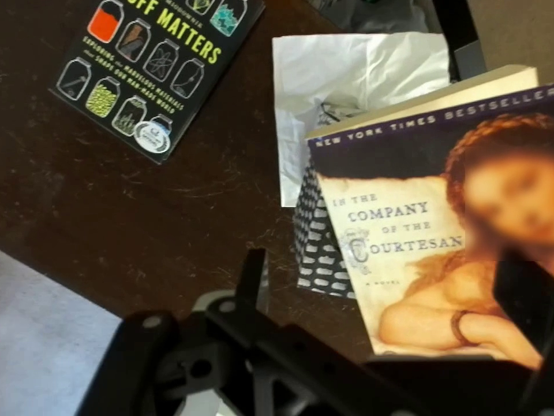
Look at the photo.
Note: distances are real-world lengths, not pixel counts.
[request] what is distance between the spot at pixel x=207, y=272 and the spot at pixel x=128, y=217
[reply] 12.5 centimetres.
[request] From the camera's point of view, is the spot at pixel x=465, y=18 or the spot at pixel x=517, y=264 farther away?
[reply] The spot at pixel x=465, y=18.
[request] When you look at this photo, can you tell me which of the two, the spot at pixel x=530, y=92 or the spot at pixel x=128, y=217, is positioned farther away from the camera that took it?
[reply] The spot at pixel x=128, y=217.
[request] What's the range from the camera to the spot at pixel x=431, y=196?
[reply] 21.5 centimetres.
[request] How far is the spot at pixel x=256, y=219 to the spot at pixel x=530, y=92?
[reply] 40.3 centimetres.
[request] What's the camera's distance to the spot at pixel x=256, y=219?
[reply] 55.5 centimetres.
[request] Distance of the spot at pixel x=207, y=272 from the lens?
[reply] 58.3 centimetres.
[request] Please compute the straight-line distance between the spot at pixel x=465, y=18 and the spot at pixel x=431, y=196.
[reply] 109.9 centimetres.
